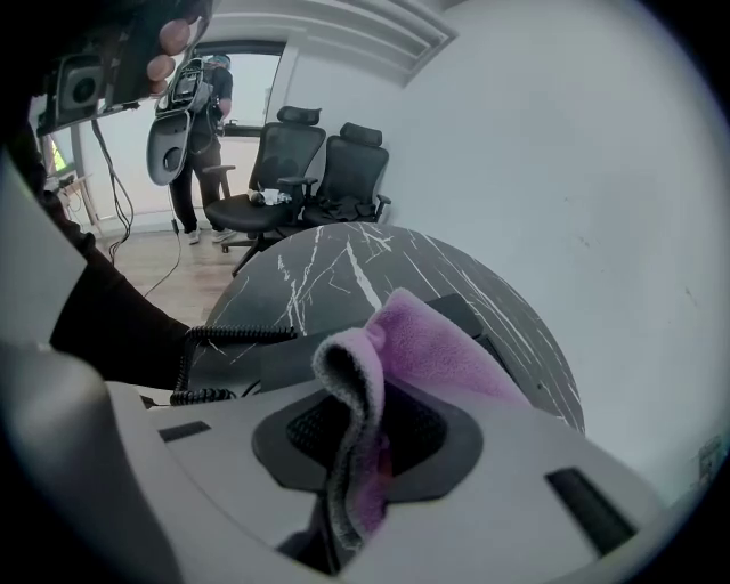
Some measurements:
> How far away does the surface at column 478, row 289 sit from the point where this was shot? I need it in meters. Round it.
0.40 meters.
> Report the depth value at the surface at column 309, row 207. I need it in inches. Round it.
44 inches.
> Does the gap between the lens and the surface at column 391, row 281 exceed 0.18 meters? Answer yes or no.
Yes.
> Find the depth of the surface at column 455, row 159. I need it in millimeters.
718 millimeters.
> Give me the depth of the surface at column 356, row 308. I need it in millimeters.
239 millimeters.
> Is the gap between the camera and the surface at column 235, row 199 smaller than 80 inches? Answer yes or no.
Yes.
